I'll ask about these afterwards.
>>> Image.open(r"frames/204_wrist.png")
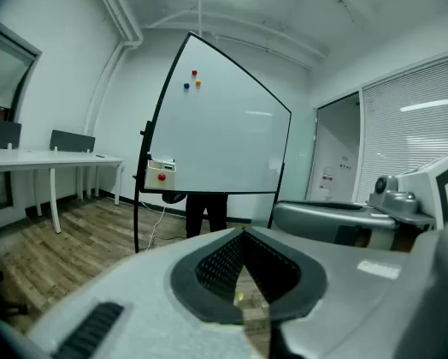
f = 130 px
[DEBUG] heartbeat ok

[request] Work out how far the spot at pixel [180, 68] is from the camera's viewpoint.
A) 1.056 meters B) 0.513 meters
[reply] B
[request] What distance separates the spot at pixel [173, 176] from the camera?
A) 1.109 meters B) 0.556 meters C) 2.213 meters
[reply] B
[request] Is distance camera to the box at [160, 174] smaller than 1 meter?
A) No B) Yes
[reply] B
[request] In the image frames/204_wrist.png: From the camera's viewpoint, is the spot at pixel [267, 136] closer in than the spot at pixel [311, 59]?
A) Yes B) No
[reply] A
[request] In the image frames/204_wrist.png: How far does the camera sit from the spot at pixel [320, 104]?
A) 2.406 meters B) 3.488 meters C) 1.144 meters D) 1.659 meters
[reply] D
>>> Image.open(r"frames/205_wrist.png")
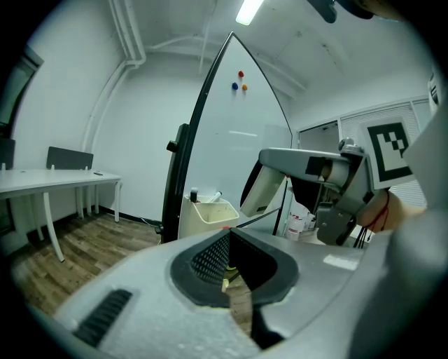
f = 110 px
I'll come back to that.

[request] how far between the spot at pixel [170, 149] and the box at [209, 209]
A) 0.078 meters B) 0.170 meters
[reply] B
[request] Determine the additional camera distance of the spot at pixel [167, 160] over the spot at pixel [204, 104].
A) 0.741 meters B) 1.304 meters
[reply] B
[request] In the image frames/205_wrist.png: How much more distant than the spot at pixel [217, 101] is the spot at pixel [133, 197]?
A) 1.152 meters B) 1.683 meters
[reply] A
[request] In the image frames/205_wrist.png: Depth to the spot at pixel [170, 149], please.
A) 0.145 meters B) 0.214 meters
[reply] B
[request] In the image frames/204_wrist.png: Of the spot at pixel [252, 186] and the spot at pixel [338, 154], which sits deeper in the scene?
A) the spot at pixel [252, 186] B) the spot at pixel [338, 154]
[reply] B
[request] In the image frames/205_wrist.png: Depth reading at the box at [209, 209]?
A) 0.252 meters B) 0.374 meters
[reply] A
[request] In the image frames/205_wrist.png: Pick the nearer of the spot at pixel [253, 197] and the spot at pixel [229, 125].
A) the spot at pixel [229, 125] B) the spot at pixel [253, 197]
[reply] B
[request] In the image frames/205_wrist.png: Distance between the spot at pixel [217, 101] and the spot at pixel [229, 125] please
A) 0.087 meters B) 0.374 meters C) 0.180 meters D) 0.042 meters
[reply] A
